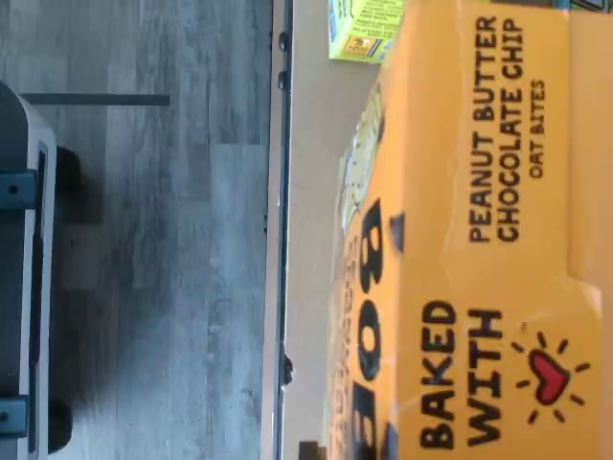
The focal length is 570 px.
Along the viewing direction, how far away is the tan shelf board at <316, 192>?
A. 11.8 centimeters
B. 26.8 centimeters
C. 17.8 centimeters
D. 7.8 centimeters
B
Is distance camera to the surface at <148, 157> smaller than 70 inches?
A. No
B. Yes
B
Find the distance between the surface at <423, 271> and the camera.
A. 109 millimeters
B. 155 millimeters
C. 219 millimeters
A
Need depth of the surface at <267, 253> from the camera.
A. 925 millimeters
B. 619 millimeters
A
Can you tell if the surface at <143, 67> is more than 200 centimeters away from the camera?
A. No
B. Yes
A
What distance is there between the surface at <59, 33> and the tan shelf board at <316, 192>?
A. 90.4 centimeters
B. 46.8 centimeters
A
